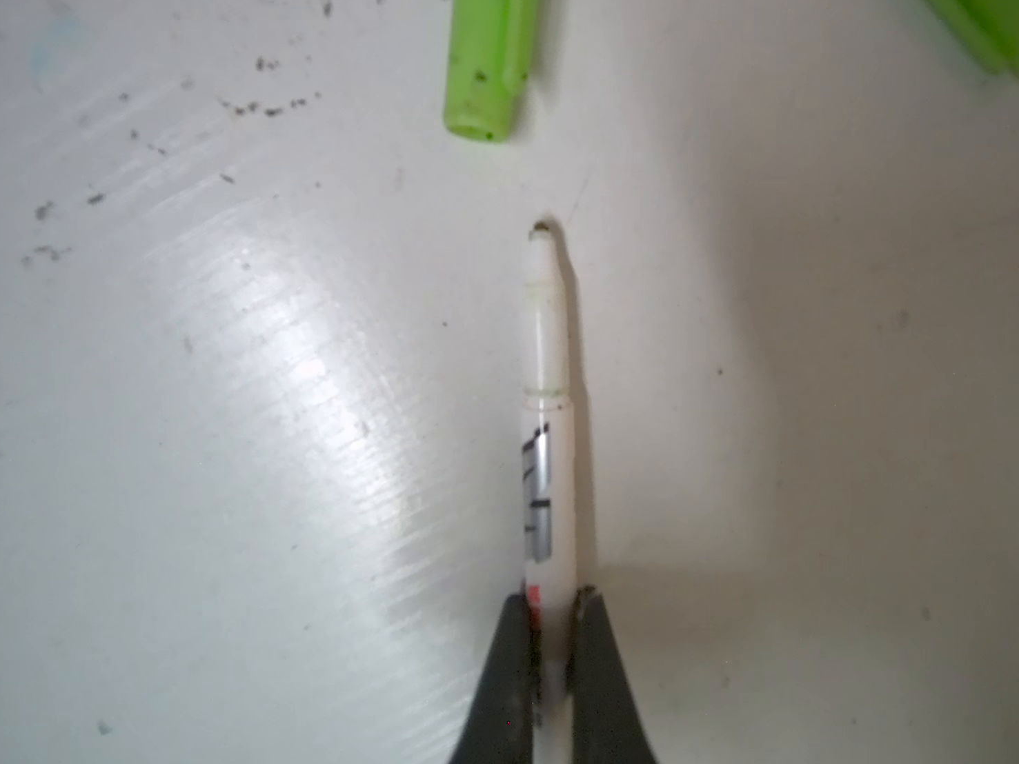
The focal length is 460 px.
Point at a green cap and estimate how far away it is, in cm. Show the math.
Location: (494, 15)
Opposite edges: (450, 42), (532, 48)
Span in the image = sqrt((532 - 450)^2 + (48 - 42)^2) = 82 px
Actual span: about 1.3 cm
Depth = focal length * actual span / span in the image = 460 * 1.3 / 82 = 7.3 cm
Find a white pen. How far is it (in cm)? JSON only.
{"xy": [549, 411], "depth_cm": 8.6}
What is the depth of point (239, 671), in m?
0.10
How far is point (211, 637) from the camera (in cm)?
9.5
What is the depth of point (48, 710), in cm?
9.6
